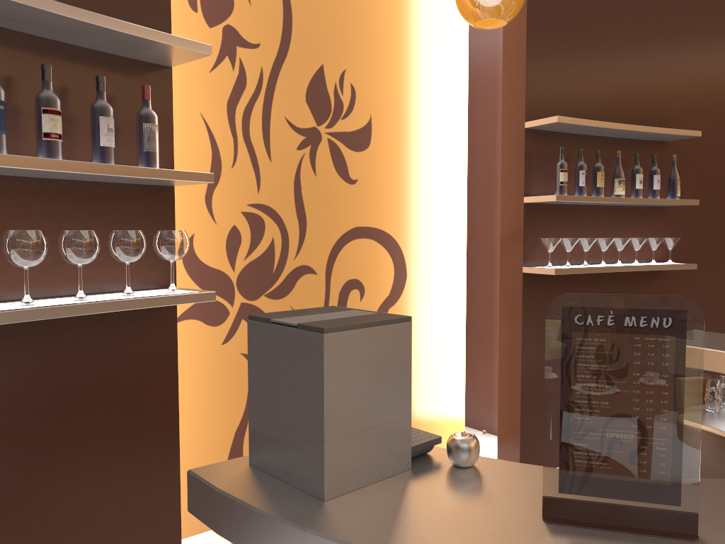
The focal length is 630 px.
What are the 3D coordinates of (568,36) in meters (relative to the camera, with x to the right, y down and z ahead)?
(1.28, -1.46, 3.90)

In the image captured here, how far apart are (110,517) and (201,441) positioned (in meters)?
1.12

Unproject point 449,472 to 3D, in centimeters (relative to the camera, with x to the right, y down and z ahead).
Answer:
(19, 44, 137)

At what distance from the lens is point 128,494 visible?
7.55 ft

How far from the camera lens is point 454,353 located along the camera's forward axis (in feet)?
15.0

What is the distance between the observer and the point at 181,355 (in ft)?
10.7

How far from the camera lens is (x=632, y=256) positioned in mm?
4262

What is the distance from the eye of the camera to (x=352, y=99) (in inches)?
153

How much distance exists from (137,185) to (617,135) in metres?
3.09

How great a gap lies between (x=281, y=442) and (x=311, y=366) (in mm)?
207

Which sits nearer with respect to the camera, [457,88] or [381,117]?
[381,117]

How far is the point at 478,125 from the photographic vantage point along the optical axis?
16.4ft

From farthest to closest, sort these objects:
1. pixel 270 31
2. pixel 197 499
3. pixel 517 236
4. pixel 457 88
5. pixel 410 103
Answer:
1. pixel 457 88
2. pixel 410 103
3. pixel 517 236
4. pixel 270 31
5. pixel 197 499

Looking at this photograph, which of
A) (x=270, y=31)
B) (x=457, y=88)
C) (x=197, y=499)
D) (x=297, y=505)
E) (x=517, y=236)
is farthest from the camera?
(x=457, y=88)

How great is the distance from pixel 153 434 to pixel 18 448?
0.49 m

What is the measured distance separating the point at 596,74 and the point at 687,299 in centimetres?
338

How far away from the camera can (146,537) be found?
237cm

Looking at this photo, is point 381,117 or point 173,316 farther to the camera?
point 381,117

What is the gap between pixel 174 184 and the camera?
230cm

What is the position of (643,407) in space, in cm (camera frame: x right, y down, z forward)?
(49, 24, 110)

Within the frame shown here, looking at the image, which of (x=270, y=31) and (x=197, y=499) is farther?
(x=270, y=31)

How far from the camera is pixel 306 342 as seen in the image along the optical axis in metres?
1.24

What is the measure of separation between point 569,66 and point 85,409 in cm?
335
